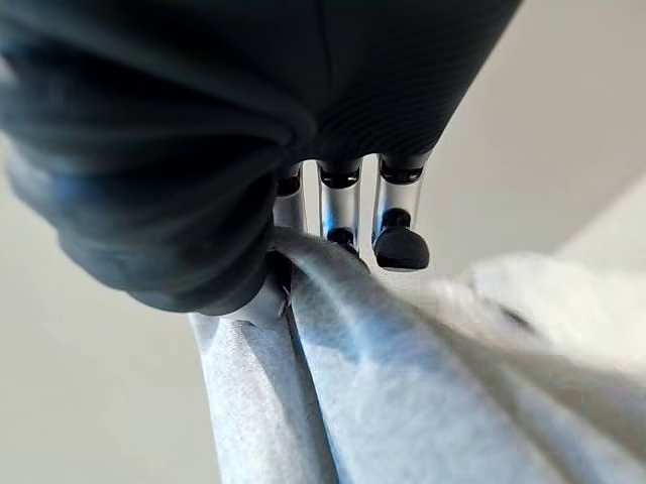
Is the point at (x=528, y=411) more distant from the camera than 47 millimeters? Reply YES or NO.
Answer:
YES
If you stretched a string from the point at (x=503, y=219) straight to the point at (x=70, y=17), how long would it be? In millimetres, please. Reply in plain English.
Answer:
A string stretched from the point at (x=503, y=219) to the point at (x=70, y=17) would measure 482 millimeters.
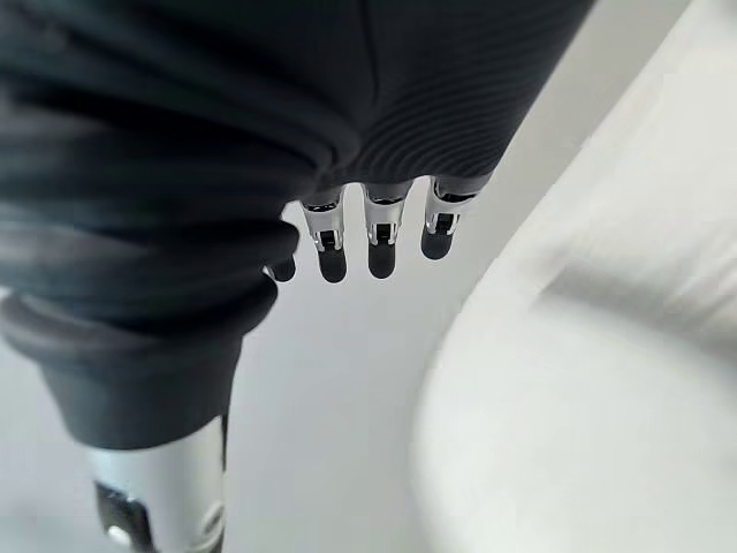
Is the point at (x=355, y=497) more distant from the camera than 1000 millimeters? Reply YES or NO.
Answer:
NO
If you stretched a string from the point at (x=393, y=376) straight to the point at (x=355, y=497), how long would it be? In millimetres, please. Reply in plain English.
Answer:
A string stretched from the point at (x=393, y=376) to the point at (x=355, y=497) would measure 194 millimeters.
